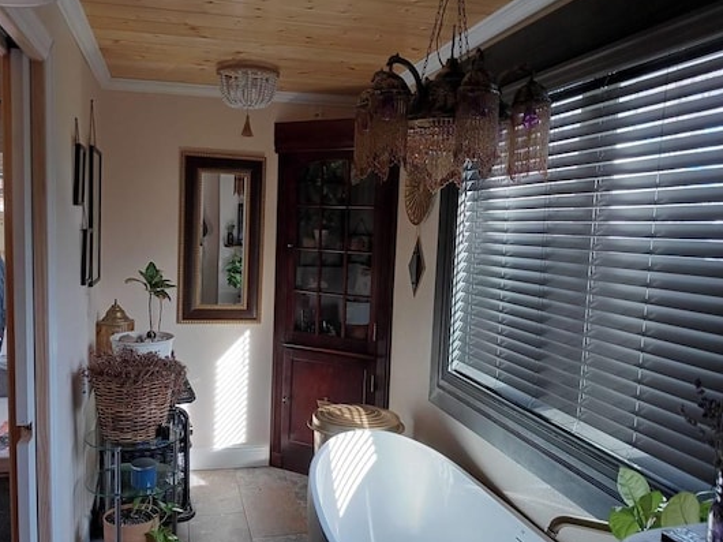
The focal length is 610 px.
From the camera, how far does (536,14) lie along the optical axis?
2171mm

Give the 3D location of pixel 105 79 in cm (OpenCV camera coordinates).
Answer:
(-144, -107, 345)

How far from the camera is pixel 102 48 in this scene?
2.89 metres

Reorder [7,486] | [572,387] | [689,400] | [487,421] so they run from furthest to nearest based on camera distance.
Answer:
1. [7,486]
2. [487,421]
3. [572,387]
4. [689,400]

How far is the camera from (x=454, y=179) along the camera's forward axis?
192 centimetres

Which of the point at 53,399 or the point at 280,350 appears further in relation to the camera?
the point at 280,350

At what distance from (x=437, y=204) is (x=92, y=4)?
66.0 inches

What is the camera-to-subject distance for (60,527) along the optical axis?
2.17 metres

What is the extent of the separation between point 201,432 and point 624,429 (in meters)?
2.83

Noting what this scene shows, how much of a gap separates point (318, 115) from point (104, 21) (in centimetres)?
159

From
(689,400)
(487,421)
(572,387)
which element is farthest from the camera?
(487,421)

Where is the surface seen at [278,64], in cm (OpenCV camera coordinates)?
(-42, -104, 311)

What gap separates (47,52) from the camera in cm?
192

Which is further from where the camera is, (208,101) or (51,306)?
(208,101)

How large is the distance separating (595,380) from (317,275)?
214 cm

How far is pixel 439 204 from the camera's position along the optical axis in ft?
9.67

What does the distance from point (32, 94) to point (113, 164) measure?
1693mm

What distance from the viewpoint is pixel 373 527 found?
263 centimetres

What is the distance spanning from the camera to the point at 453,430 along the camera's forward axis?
2.72 metres

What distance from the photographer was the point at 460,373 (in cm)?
276

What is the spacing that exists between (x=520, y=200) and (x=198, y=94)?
2204mm

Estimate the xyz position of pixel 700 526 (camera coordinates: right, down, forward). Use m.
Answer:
(0.62, 0.47, 1.11)

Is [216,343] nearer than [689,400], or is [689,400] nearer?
[689,400]
